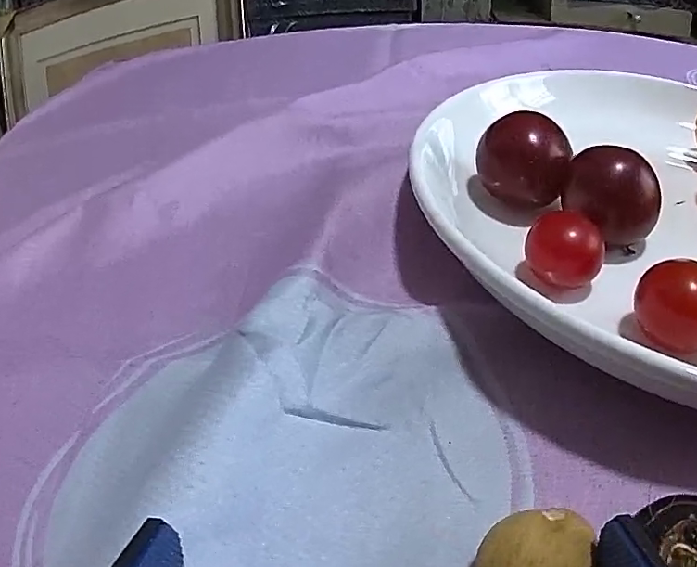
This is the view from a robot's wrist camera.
[request] Find a plate and give the pixel.
[reply] (x=573, y=330)
[request] Range to point (x=620, y=351) in cm? Answer in a sentence.
[reply] The photo places point (x=620, y=351) at a depth of 12.8 cm.
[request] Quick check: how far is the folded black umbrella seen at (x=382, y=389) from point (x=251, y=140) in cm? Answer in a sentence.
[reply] I don't see the folded black umbrella anywhere in the frame.
